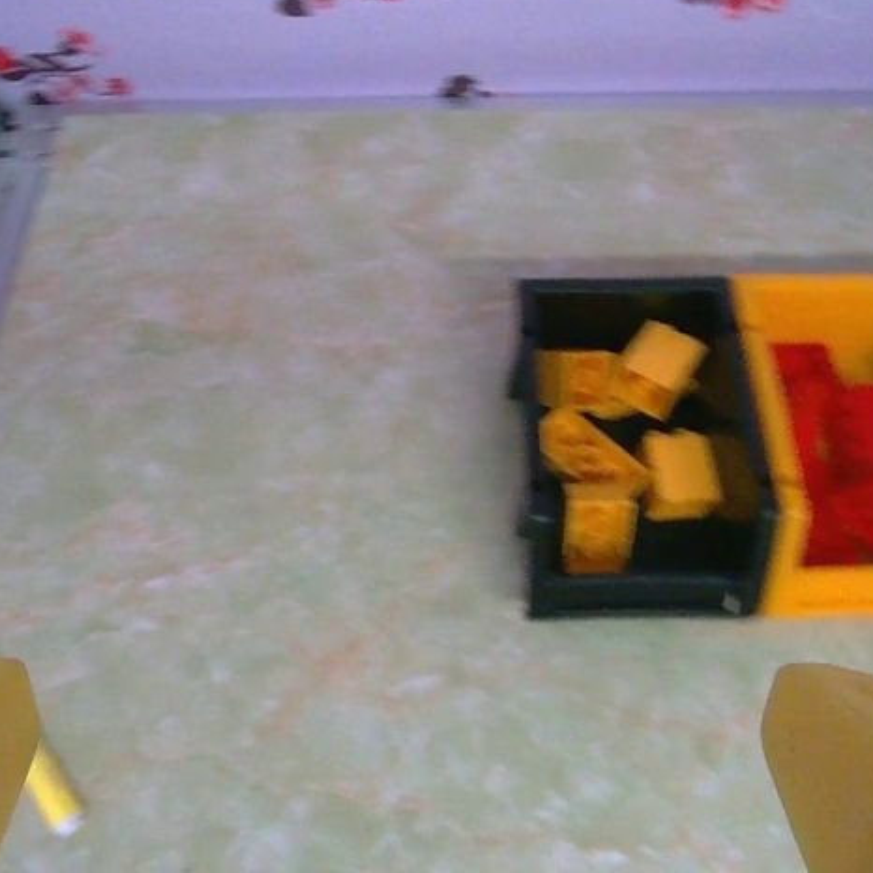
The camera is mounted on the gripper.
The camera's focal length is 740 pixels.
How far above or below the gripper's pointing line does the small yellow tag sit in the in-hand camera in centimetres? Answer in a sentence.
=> Looking through the wrist camera, the vertical separation between the gripper's forward line and the small yellow tag is 27.8 centimetres down.
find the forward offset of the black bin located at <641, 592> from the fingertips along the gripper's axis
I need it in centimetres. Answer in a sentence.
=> Projected onto the approach axis, the distance from the fingertips to the black bin located at <641, 592> comes to 21.9 centimetres.
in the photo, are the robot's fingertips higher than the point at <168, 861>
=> Yes.
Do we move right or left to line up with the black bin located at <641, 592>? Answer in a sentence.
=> Horizontally, the black bin located at <641, 592> is offset from the gripper to the right.
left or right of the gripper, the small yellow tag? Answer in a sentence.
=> To grasp the small yellow tag, the jaws have to slide left.
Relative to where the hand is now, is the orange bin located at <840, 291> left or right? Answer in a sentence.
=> Relative to the gripper, the orange bin located at <840, 291> is on the right.
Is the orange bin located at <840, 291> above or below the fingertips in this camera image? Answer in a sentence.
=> In the camera image, the orange bin located at <840, 291> is above the fingertips.
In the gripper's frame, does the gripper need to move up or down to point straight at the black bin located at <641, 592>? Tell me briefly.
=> It's down in the gripper's frame.
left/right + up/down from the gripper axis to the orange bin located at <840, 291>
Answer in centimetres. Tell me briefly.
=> Move 24.2 centimetres right and 6.1 centimetres down.
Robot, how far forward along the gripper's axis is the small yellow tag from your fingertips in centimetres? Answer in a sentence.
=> The approach-axis offset between the TCP and the small yellow tag is 16.6 centimetres.
